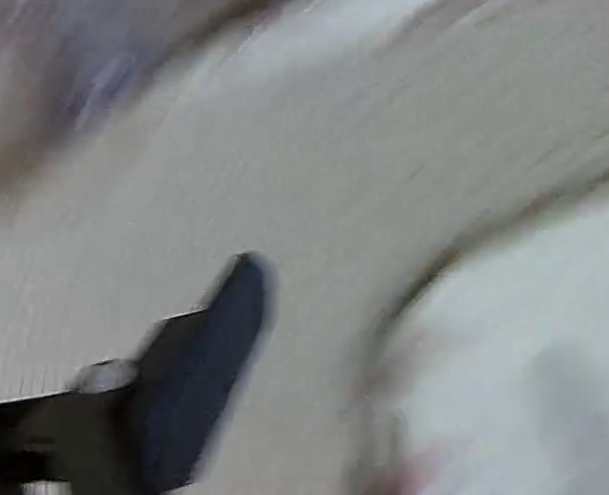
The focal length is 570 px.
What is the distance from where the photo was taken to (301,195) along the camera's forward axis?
25.4cm

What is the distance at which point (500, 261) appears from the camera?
184 mm

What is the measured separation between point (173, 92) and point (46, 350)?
18.7cm

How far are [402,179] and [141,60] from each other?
0.960ft

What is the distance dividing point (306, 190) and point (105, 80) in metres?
0.272

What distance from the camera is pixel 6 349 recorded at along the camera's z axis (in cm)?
35.1

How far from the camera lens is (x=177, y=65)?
39.3cm

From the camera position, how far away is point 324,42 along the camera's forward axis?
1.004 ft

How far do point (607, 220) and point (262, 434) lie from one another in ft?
0.469

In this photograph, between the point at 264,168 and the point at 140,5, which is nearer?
the point at 264,168

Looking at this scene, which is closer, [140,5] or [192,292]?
[192,292]

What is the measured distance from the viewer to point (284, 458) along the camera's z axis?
0.196 metres

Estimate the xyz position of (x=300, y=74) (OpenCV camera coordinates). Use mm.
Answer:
(-4, -92, 301)

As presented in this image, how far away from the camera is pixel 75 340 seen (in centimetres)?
30.6

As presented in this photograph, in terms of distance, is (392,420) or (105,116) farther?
(105,116)

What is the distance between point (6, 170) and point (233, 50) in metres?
0.268

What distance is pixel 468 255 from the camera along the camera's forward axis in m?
0.193

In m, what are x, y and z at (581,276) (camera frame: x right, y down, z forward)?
(0.084, 0.012, 0.163)

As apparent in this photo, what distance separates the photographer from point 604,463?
13.5 cm

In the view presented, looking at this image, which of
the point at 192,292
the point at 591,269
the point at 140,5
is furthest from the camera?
the point at 140,5

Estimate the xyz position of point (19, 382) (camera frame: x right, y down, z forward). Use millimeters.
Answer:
(-182, 92, 323)

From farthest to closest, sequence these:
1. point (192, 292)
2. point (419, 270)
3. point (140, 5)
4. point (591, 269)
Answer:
point (140, 5), point (192, 292), point (419, 270), point (591, 269)

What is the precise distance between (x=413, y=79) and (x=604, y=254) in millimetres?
129
